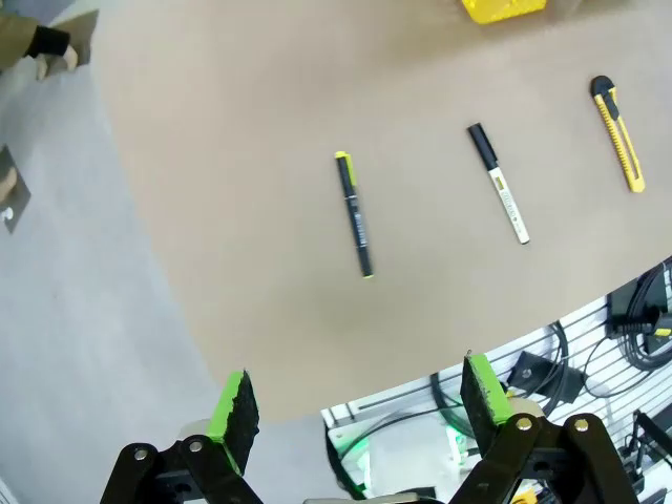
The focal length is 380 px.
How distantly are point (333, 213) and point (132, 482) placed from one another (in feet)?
1.109

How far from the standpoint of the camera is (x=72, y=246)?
139.6 centimetres

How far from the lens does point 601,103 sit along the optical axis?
33.4 cm

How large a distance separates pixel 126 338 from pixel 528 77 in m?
1.661

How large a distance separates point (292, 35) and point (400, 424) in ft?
1.843

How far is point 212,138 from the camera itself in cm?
39.4

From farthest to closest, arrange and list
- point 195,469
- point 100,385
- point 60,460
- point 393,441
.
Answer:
point 60,460 > point 100,385 > point 393,441 > point 195,469

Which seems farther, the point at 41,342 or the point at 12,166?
the point at 41,342

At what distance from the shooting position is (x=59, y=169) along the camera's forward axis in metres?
1.345

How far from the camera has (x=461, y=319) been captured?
1.309 feet

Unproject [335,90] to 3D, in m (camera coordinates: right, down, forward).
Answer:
(0.002, -0.171, 0.374)

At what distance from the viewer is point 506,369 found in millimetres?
548

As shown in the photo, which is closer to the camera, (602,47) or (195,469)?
(195,469)

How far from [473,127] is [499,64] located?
8.4 centimetres

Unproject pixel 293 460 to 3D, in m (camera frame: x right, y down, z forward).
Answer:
(-0.183, 0.937, 1.545)

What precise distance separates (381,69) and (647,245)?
38.9cm

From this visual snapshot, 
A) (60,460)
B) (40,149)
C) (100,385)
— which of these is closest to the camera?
(40,149)

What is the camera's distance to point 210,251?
415 millimetres

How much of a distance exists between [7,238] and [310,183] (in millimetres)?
1967

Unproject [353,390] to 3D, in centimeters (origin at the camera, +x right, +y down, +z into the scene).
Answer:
(2.3, 15.9, 42.4)

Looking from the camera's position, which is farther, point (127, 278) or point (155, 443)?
point (155, 443)

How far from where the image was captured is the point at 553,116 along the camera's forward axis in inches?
13.89

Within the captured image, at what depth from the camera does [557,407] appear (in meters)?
0.547
